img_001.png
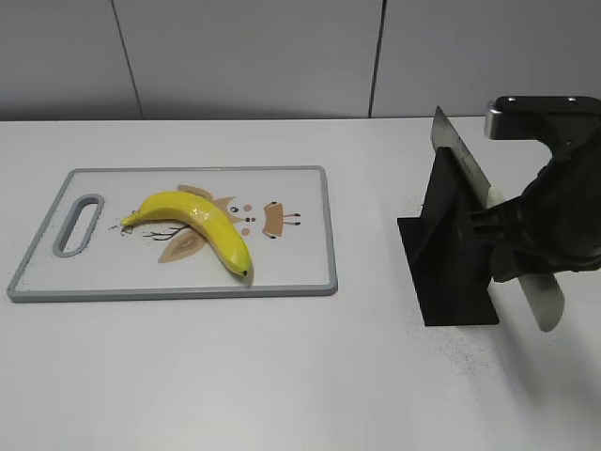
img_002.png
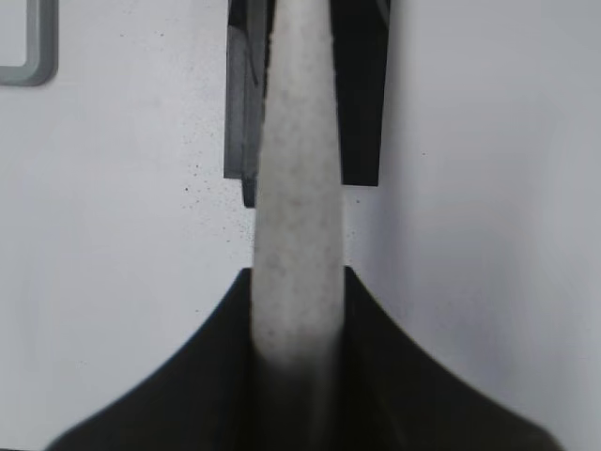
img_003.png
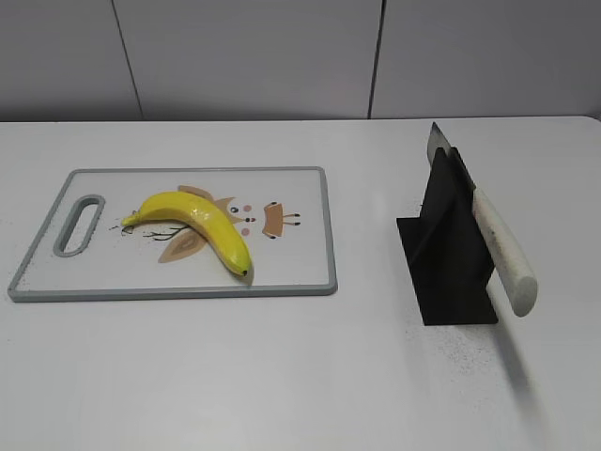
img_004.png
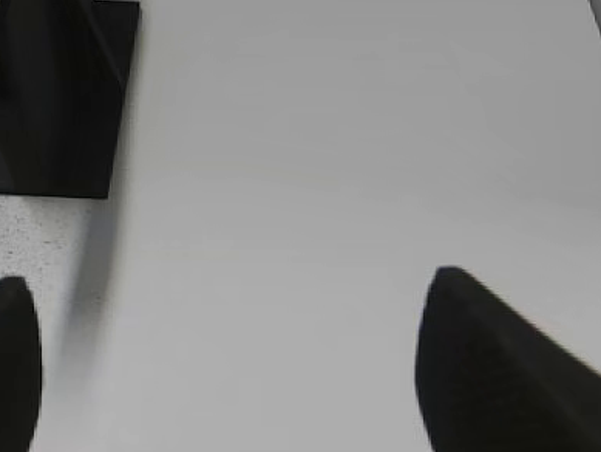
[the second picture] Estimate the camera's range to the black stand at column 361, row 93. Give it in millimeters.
Roughly 226 millimetres.
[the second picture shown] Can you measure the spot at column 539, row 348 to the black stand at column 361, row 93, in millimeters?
Roughly 161 millimetres.
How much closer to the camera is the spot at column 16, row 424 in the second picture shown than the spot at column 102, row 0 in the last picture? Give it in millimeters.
226 millimetres.
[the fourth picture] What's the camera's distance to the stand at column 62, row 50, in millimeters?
Roughly 395 millimetres.
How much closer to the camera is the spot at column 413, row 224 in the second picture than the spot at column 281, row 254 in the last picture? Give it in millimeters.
162 millimetres.
